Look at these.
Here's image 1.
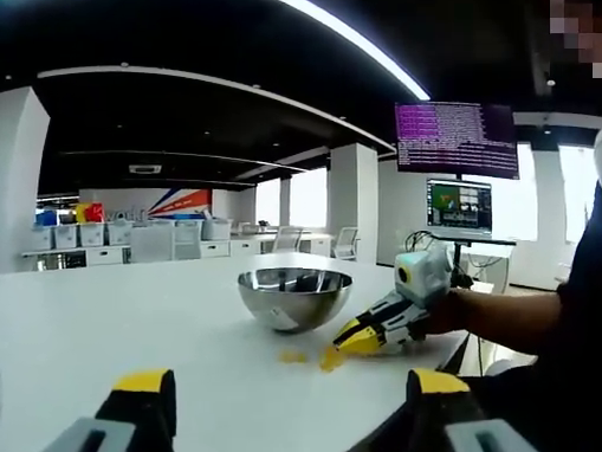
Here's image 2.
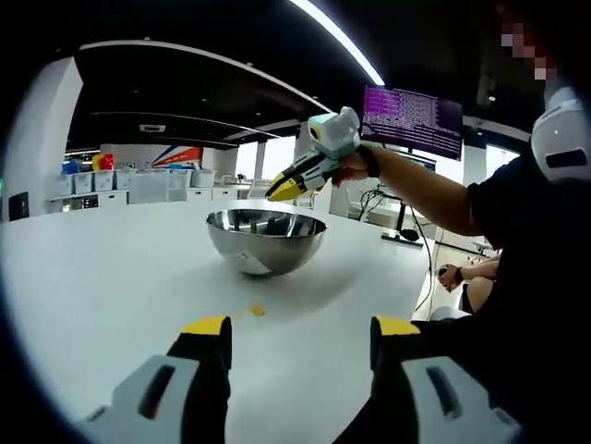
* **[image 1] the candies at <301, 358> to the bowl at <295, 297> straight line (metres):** 0.09
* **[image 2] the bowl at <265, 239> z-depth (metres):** 0.23
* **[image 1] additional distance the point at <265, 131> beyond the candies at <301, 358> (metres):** 4.17
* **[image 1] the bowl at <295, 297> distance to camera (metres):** 0.33
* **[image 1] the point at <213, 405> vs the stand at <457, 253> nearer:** point at <213, 405>
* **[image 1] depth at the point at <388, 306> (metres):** 0.35
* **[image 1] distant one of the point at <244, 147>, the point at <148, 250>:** point at <244, 147>
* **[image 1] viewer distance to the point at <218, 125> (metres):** 4.04
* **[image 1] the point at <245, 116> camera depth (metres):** 3.81
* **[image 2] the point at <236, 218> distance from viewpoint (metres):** 0.35
